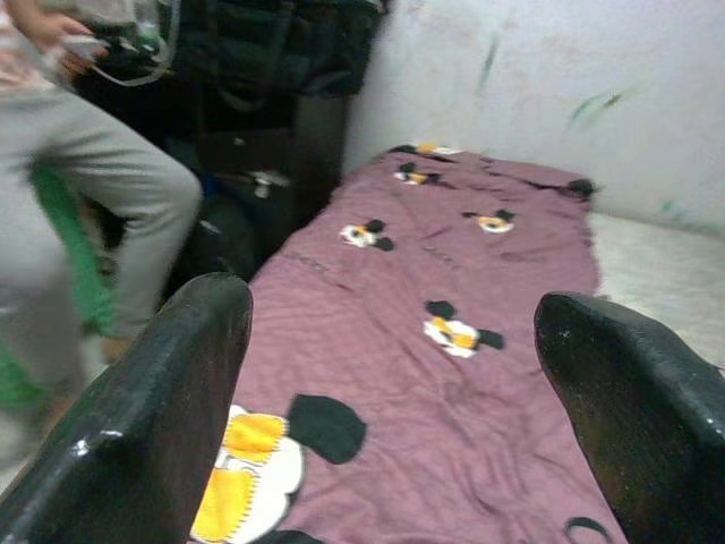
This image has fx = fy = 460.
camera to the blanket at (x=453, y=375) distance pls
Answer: 0.647 meters
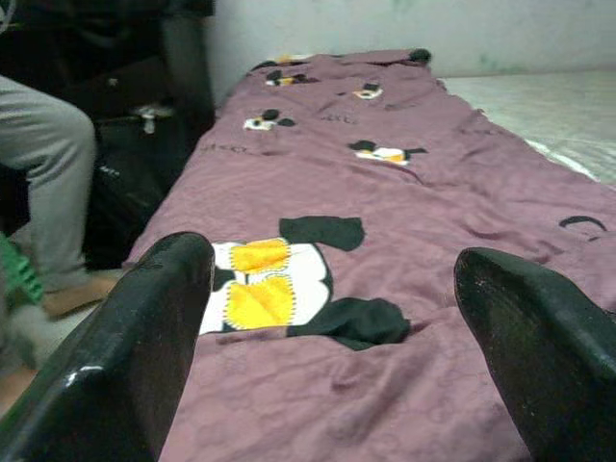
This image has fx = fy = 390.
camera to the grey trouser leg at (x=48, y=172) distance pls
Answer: 0.890 meters
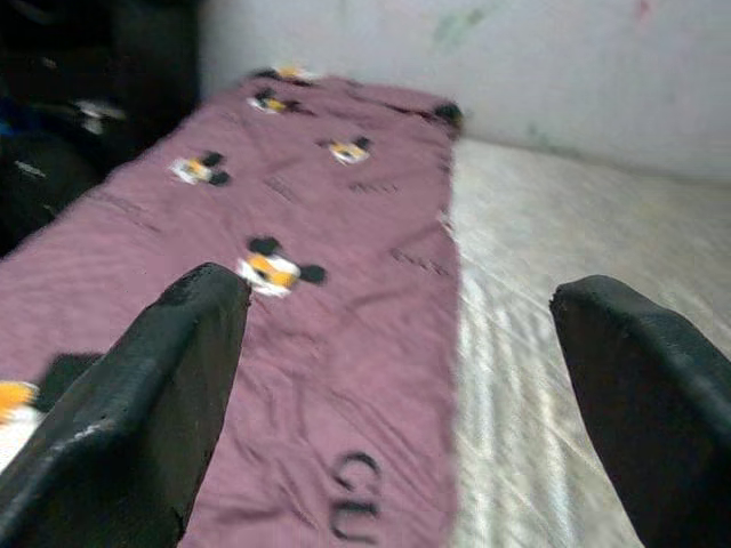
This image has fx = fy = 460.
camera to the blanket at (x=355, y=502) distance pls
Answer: 0.417 meters
